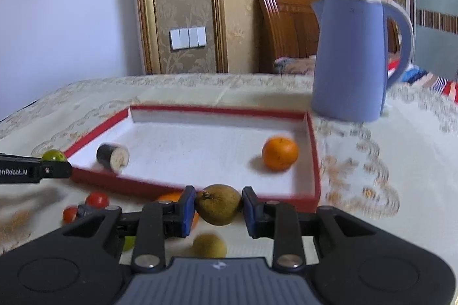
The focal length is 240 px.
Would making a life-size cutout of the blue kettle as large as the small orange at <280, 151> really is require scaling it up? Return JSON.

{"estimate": "no"}

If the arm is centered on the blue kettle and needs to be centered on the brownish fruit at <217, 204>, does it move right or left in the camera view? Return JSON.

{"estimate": "left"}

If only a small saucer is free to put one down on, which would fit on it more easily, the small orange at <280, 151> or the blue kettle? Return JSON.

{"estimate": "the small orange"}

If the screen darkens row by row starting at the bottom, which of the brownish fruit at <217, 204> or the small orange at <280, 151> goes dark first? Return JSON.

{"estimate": "the brownish fruit"}

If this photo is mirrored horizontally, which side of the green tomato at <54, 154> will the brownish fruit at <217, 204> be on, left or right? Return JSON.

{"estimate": "left"}

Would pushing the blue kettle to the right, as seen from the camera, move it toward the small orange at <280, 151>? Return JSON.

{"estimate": "no"}

